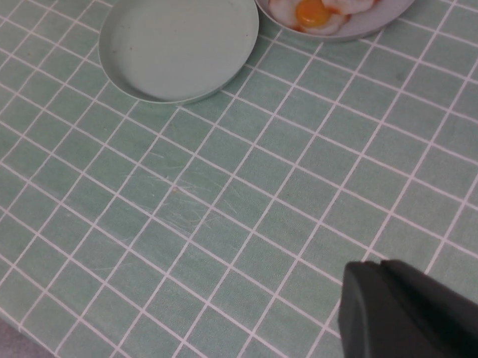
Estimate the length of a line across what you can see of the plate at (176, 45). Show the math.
Real span ~ 17.9 cm
Opposite edges: (98, 51), (250, 51)
Span in pixels = 250 - 98 = 152 px
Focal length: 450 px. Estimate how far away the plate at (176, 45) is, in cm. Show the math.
Distance = focal length * real span / span in pixels = 450 * 17.9 / 152 = 53.0 cm
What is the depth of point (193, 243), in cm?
44.1
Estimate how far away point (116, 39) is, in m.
0.550
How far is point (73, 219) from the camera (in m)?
0.478
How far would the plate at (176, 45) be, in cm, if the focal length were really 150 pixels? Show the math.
Distance = focal length * real span / span in pixels = 150 * 17.9 / 152 = 17.7 cm
